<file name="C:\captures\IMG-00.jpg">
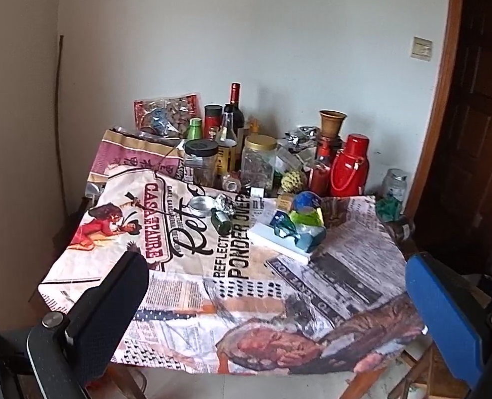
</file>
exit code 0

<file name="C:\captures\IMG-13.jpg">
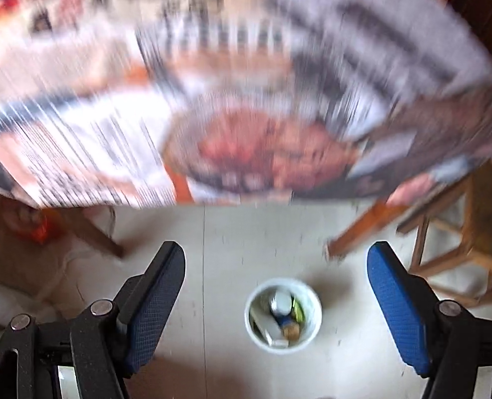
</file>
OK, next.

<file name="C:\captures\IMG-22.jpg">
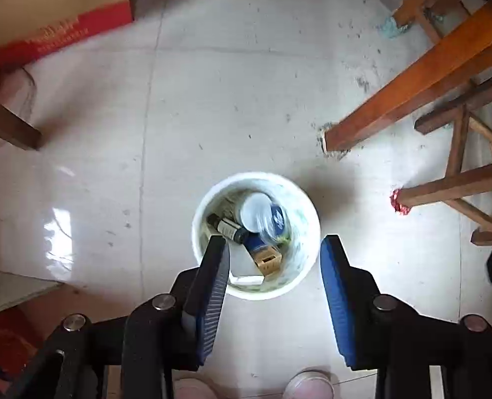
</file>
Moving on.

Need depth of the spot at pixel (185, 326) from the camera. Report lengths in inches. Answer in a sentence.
Relative to the camera, the spot at pixel (185, 326) sits at a depth of 3.1 in.
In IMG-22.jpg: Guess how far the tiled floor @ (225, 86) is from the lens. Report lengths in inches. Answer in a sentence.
The tiled floor @ (225, 86) lies at roughly 24.2 in from the camera.
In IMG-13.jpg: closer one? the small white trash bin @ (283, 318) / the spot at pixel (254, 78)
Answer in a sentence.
Comparing the small white trash bin @ (283, 318) and the spot at pixel (254, 78), the smaller distance from the camera belongs to the spot at pixel (254, 78).
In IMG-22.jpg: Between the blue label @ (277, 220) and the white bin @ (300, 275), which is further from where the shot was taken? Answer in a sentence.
Of the pair the white bin @ (300, 275) and the blue label @ (277, 220), the one farther out is the blue label.
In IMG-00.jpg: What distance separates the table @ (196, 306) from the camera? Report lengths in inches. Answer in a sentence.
In camera coordinates, the table @ (196, 306) has a depth of 20.0 in.
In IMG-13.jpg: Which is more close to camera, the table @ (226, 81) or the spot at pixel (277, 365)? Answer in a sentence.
For the table @ (226, 81) versus the spot at pixel (277, 365), closer to the camera is the table @ (226, 81).
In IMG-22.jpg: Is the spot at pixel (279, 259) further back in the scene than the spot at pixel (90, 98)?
No.
